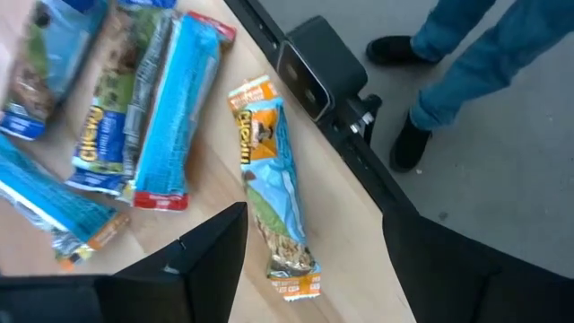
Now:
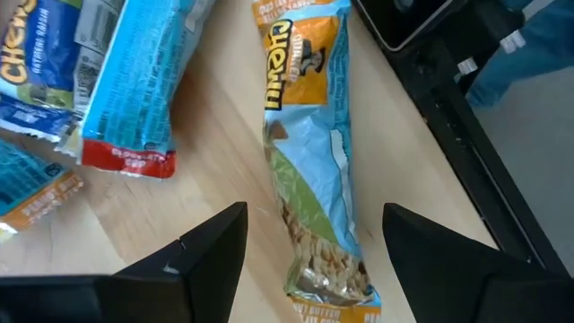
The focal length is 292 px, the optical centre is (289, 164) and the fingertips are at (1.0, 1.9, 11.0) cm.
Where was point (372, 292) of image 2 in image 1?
[315, 264]
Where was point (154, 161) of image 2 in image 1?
[175, 201]
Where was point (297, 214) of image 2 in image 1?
[265, 223]
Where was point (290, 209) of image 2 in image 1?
[261, 220]
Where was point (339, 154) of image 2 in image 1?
[288, 185]
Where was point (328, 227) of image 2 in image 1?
[284, 228]
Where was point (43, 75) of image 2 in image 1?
[106, 155]
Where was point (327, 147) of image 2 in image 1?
[281, 181]
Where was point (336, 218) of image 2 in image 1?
[289, 222]
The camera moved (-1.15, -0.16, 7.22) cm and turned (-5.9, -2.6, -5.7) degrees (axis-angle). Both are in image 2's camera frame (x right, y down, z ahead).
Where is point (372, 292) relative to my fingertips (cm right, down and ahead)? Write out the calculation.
Same point in image 1: (315, 264)
Lens distortion: small
Corrected for the turn = (315, 264) rotated by (5.9, 2.6, 5.7) degrees = (319, 234)
Parallax in y = 234 - 292 = -58 px
Pixels from centre = 234 - 164 = 70 px
Depth = (focal length * move down - pixels from centre * move ahead) / parallax = (292 * (-0.16) - 70 * 7.22) / (-58) = (-46.72 - 505.4) / (-58) = -552.12 / (-58) = 9.5 cm
Right of the camera = (x - centre x) * depth / focal length = (372 - 289) * 9.5 / 292 = 2.7 cm
Down from the camera = (y - centre y) * depth / focal length = (292 - 164) * 9.5 / 292 = 4.2 cm
From the fingertips = (right, down, depth) - fingertips = (2.7, 4.2, 9.5) - (1.0, 1.9, 11.0) = (1.7, 2.3, -1.5) cm
Between the fingers? maybe
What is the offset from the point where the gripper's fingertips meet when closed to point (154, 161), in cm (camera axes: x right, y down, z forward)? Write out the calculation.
Same point in image 1: (175, 201)
Lens distortion: small
Corrected for the turn = (175, 201) rotated by (5.9, 2.6, 5.7) degrees = (189, 160)
Parallax in x = 189 - 154 = 35 px
Pixels from centre = 189 - 289 = -100 px
Depth = (focal length * move right - pixels from centre * move ahead) / parallax = (292 * (-1.15) - (-100) * 7.22) / 35 = (-335.8 - (-722)) / 35 = 386.2 / 35 = 11.0 cm
Right of the camera = (x - centre x) * depth / focal length = (154 - 289) * 11.0 / 292 = -5.1 cm
Down from the camera = (y - centre y) * depth / focal length = (161 - 164) * 11.0 / 292 = -0.1 cm
From the fingertips = (right, down, depth) - fingertips = (-5.1, -0.1, 11.0) - (1.0, 1.9, 11.0) = (-6.1, -2.0, 0.0) cm
Between the fingers? no
